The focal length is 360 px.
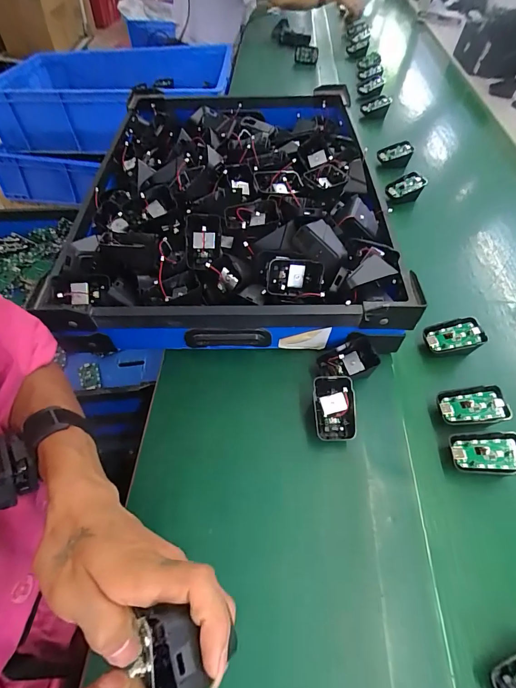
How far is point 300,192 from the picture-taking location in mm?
519

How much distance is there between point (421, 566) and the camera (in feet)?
1.102

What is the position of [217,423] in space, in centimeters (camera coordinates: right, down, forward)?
(-4.8, 9.5, 43.0)

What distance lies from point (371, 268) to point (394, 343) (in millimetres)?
98

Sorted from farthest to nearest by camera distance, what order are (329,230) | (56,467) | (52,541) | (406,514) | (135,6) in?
1. (135,6)
2. (329,230)
3. (406,514)
4. (56,467)
5. (52,541)

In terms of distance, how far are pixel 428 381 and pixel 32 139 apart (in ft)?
4.193

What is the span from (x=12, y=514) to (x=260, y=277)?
35.1cm

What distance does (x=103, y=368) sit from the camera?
2.045 ft

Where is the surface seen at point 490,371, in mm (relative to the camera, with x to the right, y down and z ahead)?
(313, 36, 485)

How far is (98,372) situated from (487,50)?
146.9 centimetres

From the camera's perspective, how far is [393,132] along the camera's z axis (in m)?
1.005

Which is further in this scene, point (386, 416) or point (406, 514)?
point (386, 416)

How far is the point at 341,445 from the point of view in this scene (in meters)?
0.398

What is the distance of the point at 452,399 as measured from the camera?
421mm

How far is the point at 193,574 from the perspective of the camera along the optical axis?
0.627ft

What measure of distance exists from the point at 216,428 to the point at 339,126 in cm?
61.2

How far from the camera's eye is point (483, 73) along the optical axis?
3.757ft

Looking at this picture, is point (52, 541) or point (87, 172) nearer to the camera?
point (52, 541)

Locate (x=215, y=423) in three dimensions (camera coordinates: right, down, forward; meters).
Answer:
(-0.050, 0.095, 0.430)

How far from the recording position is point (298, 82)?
1213 millimetres

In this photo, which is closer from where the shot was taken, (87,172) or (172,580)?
(172,580)

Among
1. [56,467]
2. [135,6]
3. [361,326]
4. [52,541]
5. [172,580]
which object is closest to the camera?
[172,580]

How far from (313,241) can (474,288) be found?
0.985ft
